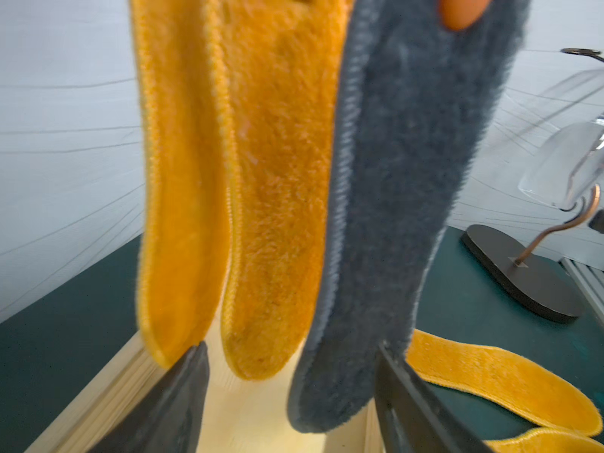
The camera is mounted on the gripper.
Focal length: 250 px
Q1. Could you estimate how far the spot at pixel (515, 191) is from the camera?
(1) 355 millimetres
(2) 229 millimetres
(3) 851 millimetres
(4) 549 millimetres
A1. 4

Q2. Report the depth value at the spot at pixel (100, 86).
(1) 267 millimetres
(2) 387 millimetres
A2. 1

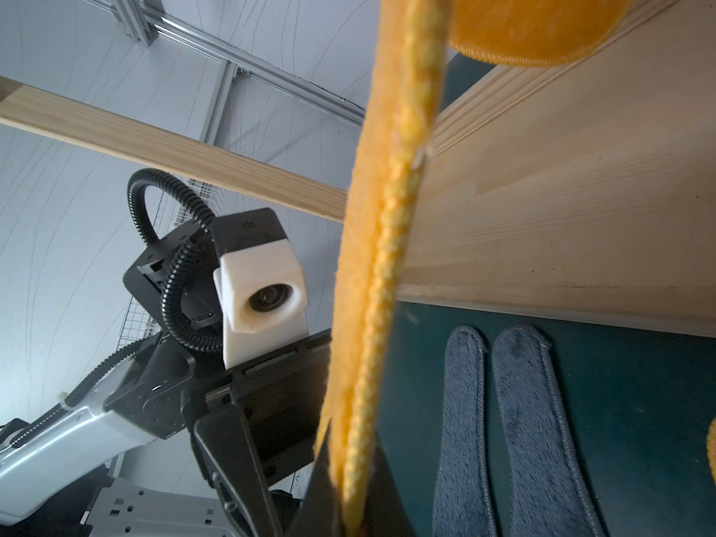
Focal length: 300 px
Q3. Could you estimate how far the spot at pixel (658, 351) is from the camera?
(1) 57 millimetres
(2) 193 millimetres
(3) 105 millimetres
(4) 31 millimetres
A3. 2

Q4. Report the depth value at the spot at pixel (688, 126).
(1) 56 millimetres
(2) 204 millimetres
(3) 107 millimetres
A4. 2

